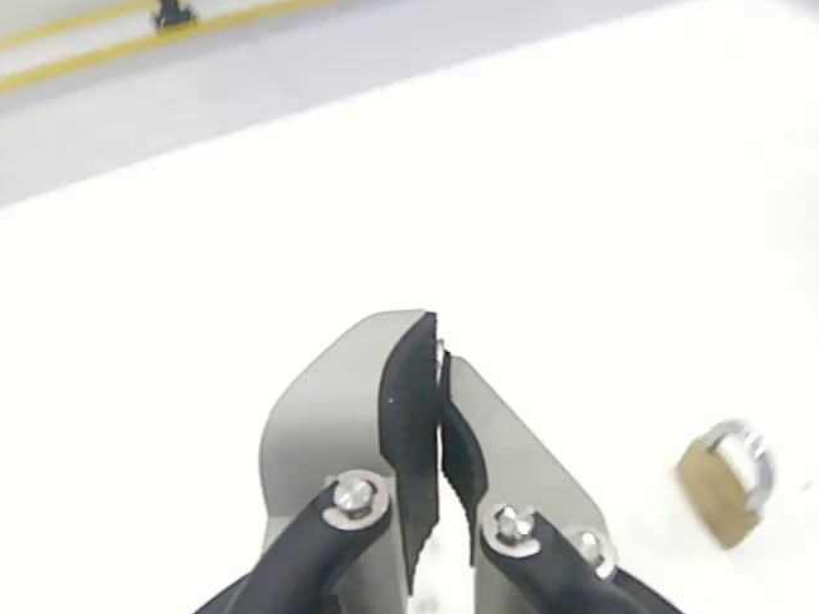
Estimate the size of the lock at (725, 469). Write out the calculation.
Physical size ≈ 4.2 cm
Opposite edges: (701, 436), (760, 518)
Apparent size = √((760 − 701)² + (518 − 436)²) = 101 px
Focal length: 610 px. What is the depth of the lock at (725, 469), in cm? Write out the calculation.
Distance from the camera = focal length × physical size ÷ apparent size = 610 × 4.2 ÷ 101 = 25.4 cm
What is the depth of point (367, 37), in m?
1.76
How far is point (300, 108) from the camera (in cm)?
156.3
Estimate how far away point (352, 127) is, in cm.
48.0
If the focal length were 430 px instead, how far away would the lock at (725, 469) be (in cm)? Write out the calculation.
Distance from the camera = focal length × physical size ÷ apparent size = 430 × 4.2 ÷ 101 = 17.9 cm
